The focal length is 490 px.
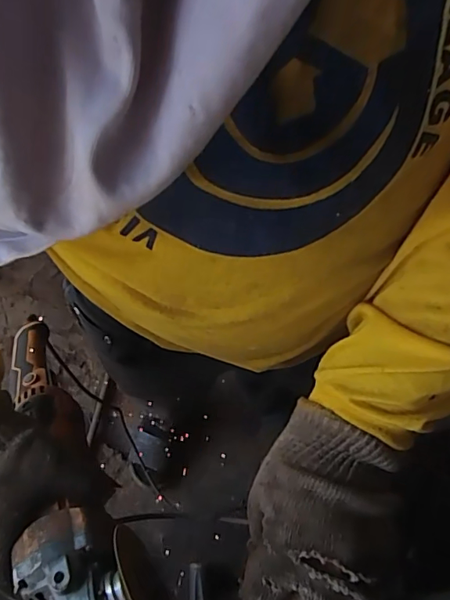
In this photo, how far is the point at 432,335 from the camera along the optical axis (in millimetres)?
279

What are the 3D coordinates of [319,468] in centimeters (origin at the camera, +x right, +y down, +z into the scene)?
(5.6, 10.3, 29.3)

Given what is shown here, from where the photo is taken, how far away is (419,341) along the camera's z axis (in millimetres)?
276

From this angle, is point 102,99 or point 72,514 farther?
point 72,514

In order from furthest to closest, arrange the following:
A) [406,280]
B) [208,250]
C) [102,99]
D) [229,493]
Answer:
[229,493] > [406,280] > [208,250] > [102,99]

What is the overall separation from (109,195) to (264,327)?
16.9 cm

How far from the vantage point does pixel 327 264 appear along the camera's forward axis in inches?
10.58

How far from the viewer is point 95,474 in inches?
13.08

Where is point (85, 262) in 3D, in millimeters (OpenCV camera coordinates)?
(-81, -21, 281)

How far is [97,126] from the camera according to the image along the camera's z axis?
142mm

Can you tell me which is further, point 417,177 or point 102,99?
point 417,177

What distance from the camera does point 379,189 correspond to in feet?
0.820

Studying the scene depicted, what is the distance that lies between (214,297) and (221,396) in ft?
2.977

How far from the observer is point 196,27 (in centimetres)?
13.4

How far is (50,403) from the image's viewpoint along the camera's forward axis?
1.338ft

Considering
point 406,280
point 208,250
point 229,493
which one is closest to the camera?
point 208,250

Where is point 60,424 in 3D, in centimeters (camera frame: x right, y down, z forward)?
(-14.0, 10.6, 39.1)

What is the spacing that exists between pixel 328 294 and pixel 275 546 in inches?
5.79

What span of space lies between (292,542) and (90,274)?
0.645ft

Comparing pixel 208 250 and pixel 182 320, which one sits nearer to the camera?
pixel 208 250

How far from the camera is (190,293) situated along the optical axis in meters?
0.278

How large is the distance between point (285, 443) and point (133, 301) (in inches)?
5.22

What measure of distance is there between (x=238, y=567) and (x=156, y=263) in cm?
96.6
